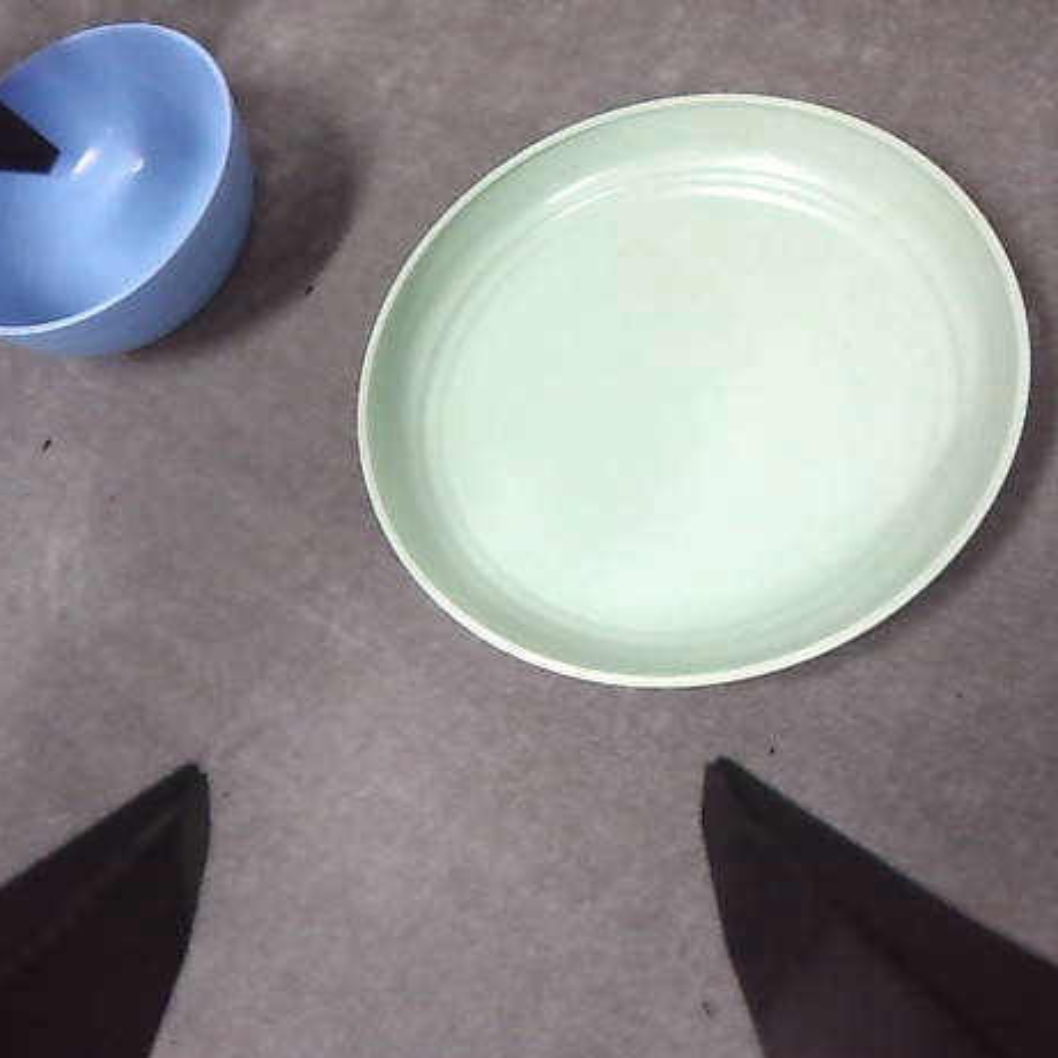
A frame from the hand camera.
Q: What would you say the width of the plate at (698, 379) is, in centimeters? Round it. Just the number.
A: 20
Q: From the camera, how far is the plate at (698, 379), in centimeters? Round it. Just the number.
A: 34
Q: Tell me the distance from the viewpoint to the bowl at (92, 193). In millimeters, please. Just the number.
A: 438
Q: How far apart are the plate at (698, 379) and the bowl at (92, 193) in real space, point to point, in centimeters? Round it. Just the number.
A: 27
